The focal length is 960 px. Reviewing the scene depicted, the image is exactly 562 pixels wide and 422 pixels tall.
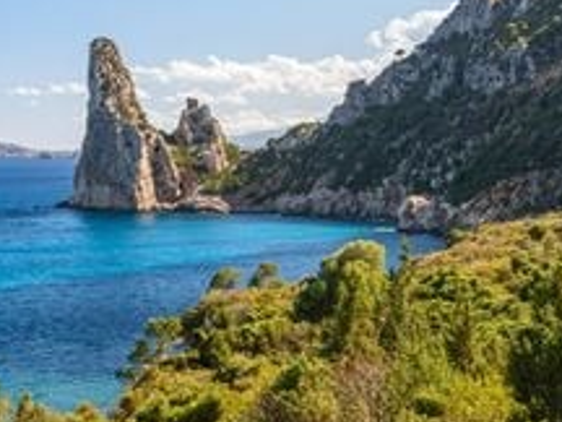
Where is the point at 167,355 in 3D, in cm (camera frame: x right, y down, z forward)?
(-641, 852, 5833)

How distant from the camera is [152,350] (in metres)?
61.5

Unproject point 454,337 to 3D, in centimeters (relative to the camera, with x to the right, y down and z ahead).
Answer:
(493, 362, 2717)

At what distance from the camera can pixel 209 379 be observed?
4455cm

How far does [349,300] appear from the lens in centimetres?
4250

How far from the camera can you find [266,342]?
159 feet

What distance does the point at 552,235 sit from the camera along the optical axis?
7257cm

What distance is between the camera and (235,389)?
37591 millimetres

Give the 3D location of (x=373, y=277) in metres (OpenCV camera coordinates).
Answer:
(4.49, 3.23, 46.83)

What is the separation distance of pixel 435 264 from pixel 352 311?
1154 inches

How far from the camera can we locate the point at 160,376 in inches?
1927

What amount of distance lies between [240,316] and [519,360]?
40354 millimetres

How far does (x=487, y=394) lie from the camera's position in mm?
19120

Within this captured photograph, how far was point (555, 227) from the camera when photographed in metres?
77.1
